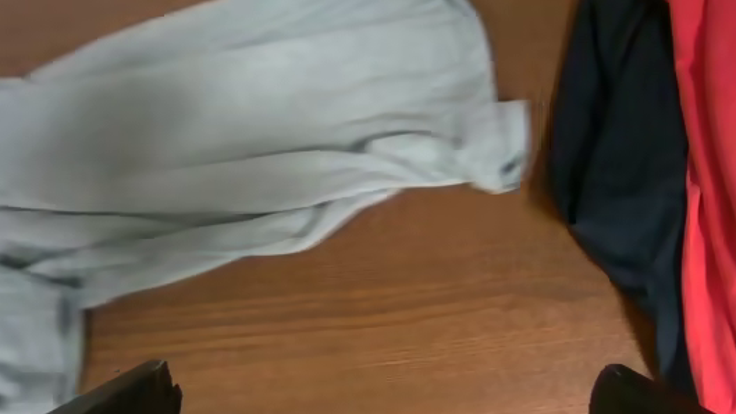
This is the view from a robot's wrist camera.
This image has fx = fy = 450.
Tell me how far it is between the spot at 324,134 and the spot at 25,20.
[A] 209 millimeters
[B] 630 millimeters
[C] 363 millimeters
C
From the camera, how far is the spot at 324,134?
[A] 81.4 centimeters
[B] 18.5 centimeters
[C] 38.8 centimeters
C
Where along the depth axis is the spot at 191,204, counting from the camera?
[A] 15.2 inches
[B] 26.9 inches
A
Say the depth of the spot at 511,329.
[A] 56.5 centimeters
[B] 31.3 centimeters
B
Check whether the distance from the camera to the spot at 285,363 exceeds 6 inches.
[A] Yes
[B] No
A
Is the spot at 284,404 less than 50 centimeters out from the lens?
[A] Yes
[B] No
A
